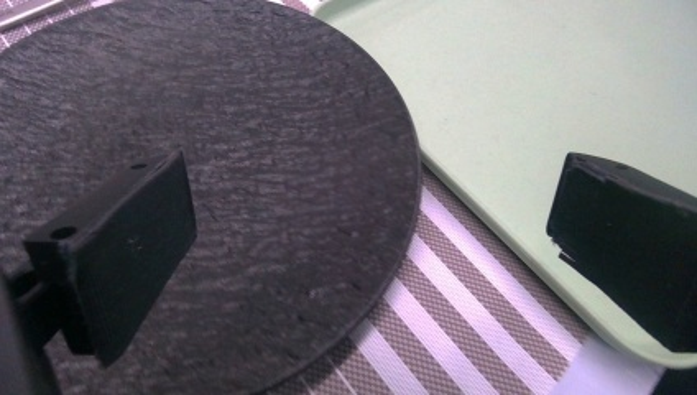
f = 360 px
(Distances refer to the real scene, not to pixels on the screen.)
d(point (x=181, y=275), point (x=115, y=20)): 6 in.
point (x=549, y=357) range from camera: 6 in.
point (x=563, y=219) vs point (x=444, y=50) nearer: Point (x=563, y=219).
depth reading for point (x=584, y=201): 3 in.
point (x=549, y=357) → point (x=563, y=219) length: 4 in.
